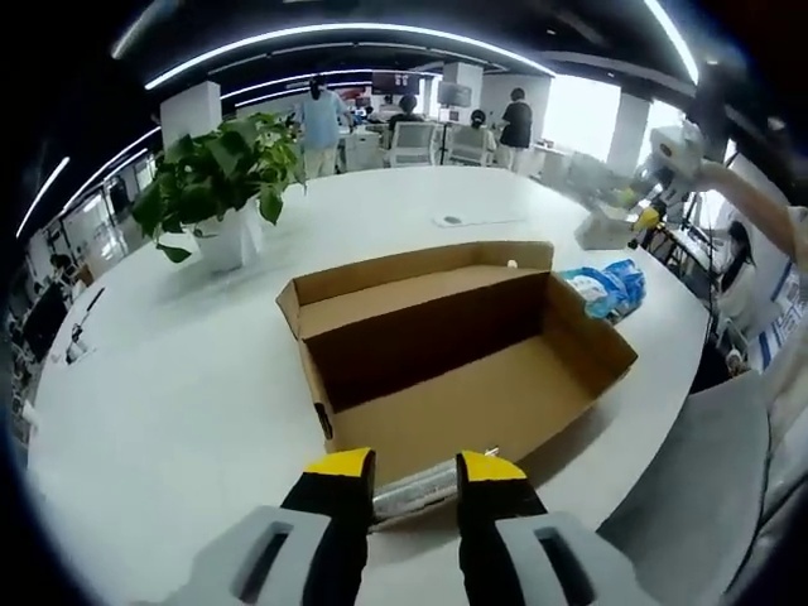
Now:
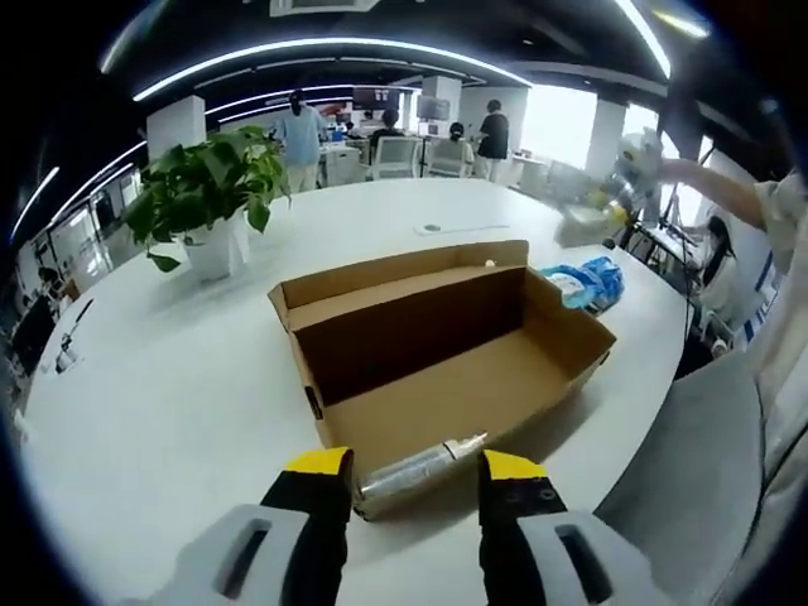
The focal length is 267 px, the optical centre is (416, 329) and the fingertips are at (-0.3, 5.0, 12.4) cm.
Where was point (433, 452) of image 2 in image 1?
[443, 467]
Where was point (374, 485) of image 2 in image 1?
[384, 496]
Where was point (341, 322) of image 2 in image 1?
[355, 328]
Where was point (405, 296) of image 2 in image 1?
[423, 302]
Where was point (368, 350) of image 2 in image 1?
[381, 356]
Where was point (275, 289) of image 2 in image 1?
[286, 289]
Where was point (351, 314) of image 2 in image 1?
[366, 321]
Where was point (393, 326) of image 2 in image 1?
[409, 332]
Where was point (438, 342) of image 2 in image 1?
[455, 348]
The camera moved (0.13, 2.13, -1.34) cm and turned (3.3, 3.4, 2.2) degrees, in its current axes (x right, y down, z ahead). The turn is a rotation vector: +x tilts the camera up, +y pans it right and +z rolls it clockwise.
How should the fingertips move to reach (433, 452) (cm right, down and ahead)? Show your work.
Same point in image 1: (443, 467)
Lens distortion: too large to triangulate
Depth by eye ≈ 20.1 cm
Right of the camera ≈ 1.4 cm
Down from the camera ≈ 10.0 cm
From the fingertips = (right, down, depth) - fingertips = (1.4, 10.0, 20.1) - (-0.3, 5.0, 12.4) = (1.7, 5.0, 7.7) cm
Between the fingers? no
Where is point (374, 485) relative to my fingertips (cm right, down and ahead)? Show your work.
Same point in image 1: (384, 496)
Lens distortion: too large to triangulate
Depth by eye ≈ 17.6 cm
Right of the camera ≈ -3.2 cm
Down from the camera ≈ 11.8 cm
From the fingertips = (right, down, depth) - fingertips = (-3.2, 11.8, 17.6) - (-0.3, 5.0, 12.4) = (-2.9, 6.8, 5.2) cm
Between the fingers? no
